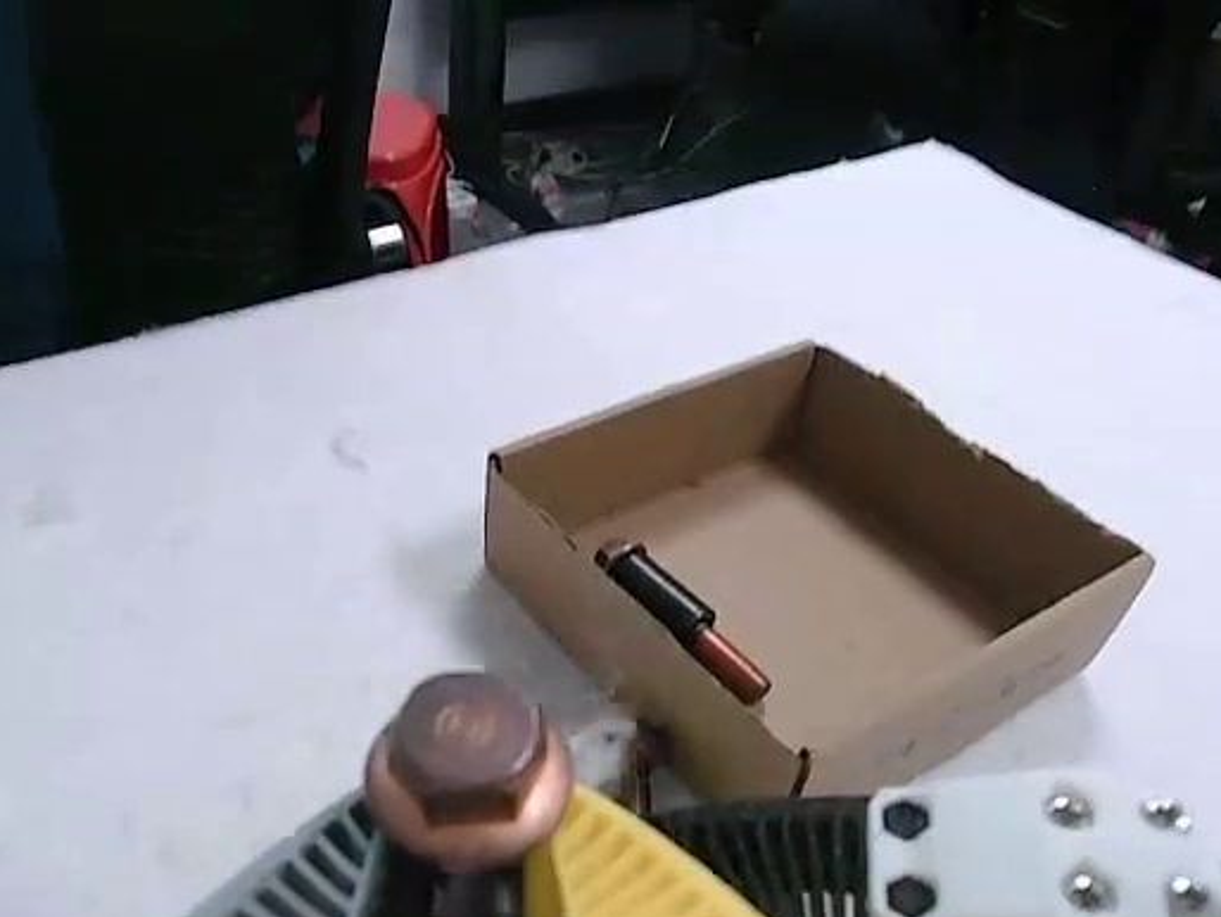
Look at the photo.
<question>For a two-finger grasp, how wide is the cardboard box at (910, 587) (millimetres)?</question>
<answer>My estimate is 191mm.</answer>
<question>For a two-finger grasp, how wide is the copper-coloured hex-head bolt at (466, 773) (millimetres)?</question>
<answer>My estimate is 20mm.</answer>
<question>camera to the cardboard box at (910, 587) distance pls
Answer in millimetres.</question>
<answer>About 470mm from the camera.</answer>
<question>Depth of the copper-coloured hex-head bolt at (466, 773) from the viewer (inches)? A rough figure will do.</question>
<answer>It's 4in away.</answer>
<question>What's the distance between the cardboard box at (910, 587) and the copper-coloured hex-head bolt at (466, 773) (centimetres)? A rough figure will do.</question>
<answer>Somewhere around 40cm.</answer>
